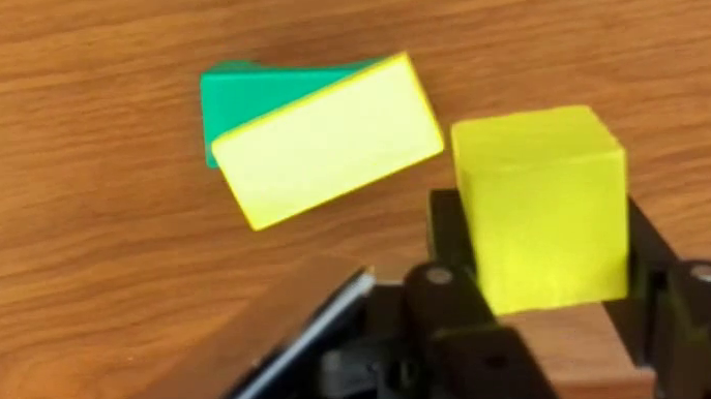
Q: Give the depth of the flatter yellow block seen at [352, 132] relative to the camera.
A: 18.5 cm
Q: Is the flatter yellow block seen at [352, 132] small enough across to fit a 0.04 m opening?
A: Yes
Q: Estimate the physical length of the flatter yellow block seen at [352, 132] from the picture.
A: 5.3 cm
